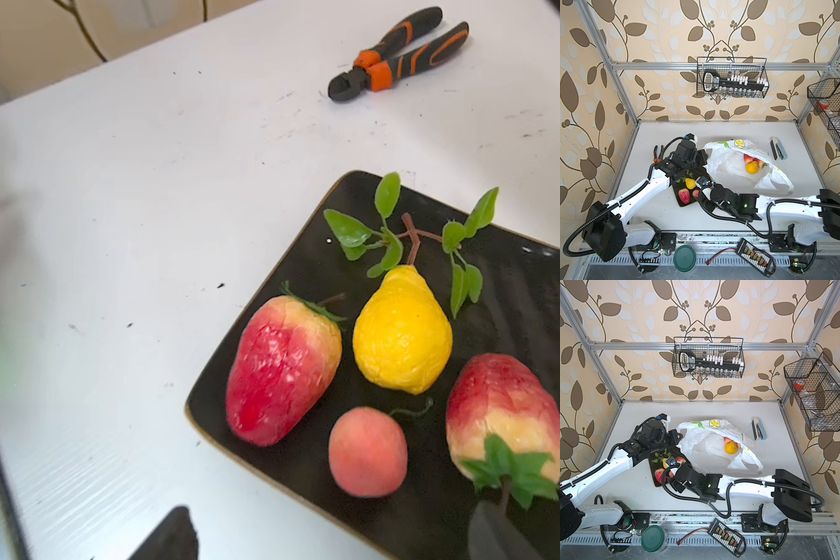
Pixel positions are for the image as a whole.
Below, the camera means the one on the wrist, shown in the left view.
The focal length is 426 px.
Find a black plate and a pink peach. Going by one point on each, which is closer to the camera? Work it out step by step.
Black plate: pixel (549, 311), depth ≈ 26.2 cm
Pink peach: pixel (368, 450), depth ≈ 19.8 cm
Depths: 19.8 < 26.2
Closer: pink peach
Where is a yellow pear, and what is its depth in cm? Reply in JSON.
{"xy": [401, 332], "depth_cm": 20.8}
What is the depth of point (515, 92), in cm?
39.5
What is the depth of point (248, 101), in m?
0.39
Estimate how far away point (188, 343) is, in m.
0.27
